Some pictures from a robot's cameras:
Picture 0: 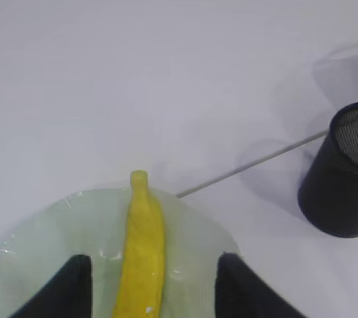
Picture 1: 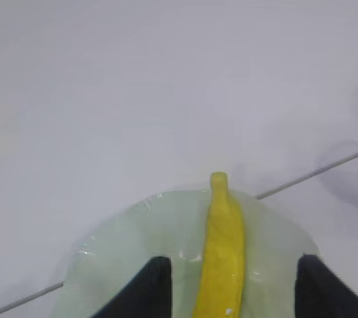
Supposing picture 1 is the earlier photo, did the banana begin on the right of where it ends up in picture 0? Yes
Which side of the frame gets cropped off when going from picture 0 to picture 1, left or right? Right
